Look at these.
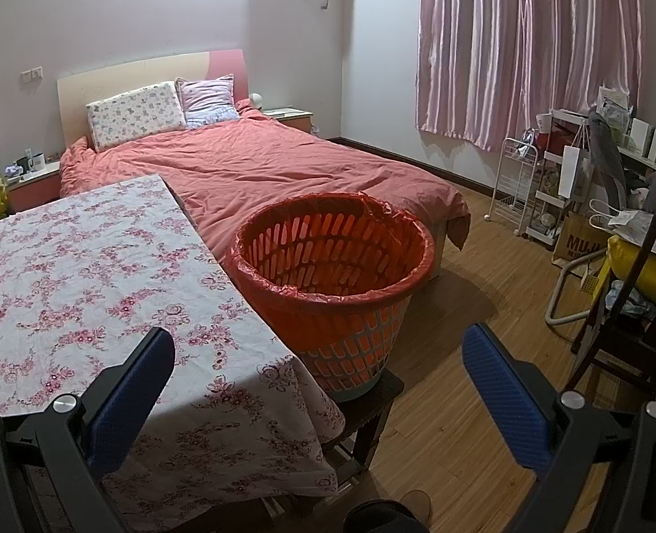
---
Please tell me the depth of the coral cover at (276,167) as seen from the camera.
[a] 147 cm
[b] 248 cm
a

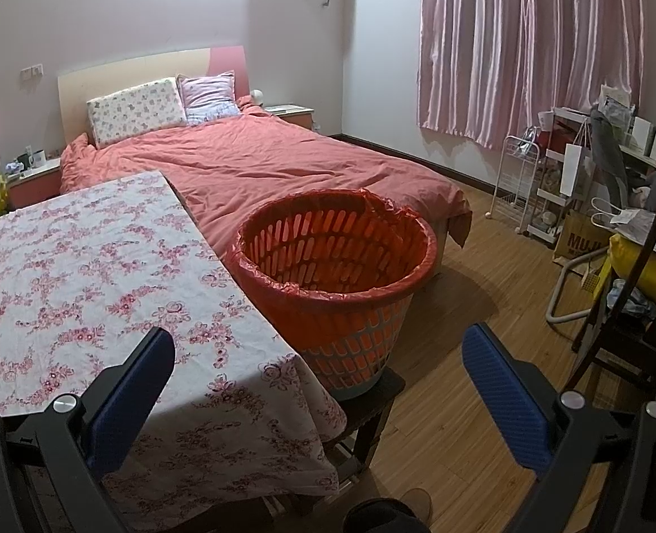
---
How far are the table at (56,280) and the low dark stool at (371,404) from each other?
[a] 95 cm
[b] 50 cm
b

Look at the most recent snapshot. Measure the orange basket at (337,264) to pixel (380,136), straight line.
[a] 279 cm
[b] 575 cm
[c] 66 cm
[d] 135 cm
a

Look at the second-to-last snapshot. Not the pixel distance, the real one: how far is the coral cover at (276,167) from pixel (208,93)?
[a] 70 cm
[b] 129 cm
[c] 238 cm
b

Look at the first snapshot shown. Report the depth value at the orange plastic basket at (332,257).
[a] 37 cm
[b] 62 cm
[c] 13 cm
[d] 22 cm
b

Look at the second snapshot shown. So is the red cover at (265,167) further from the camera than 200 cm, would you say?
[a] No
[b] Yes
a

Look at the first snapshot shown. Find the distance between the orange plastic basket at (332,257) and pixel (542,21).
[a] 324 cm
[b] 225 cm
b

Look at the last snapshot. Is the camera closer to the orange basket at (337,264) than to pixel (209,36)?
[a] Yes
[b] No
a

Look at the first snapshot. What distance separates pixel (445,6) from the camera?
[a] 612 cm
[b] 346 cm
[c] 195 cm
c

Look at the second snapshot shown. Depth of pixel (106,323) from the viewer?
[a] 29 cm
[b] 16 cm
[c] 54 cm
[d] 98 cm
a

